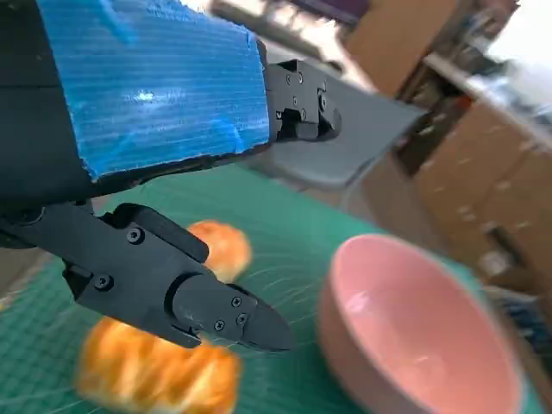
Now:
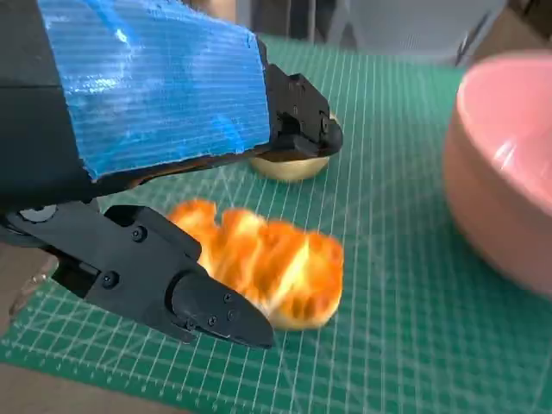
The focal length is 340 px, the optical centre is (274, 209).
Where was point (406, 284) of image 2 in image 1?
[280, 393]
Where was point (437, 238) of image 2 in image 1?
[308, 356]
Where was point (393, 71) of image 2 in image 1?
[299, 206]
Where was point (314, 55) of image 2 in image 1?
[242, 178]
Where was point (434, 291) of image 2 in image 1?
[299, 400]
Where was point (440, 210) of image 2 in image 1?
[313, 333]
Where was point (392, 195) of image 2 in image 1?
[282, 315]
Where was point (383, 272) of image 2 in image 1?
[265, 381]
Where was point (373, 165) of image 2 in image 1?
[272, 286]
